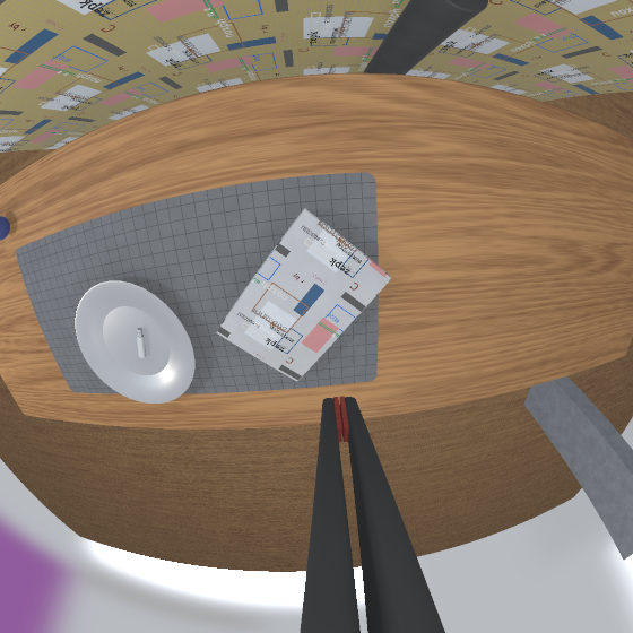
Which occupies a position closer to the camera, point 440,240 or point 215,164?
point 215,164

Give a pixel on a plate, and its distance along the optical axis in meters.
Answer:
(118,346), 0.423 meters

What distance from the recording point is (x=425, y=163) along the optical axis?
0.329m

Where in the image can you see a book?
(303, 297)

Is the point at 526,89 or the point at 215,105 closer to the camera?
the point at 215,105

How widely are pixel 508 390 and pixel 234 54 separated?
2.965 feet

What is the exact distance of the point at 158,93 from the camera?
0.558m

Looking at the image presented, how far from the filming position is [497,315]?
432mm

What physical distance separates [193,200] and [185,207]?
14 mm

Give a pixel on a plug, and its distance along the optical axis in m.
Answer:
(140, 343), 0.410 m

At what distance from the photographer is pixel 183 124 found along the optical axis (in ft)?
0.966

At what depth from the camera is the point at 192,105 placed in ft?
0.932

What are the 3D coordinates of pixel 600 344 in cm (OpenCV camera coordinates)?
(67.0, 6.5, 48.1)

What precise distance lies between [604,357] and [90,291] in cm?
107.6

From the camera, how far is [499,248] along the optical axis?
1.250 feet

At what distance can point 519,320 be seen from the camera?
1.437 ft

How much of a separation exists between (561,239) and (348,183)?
372mm

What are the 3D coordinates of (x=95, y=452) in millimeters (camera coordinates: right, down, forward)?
(-1922, 1185, 1930)

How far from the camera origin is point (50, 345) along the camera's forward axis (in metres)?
0.422
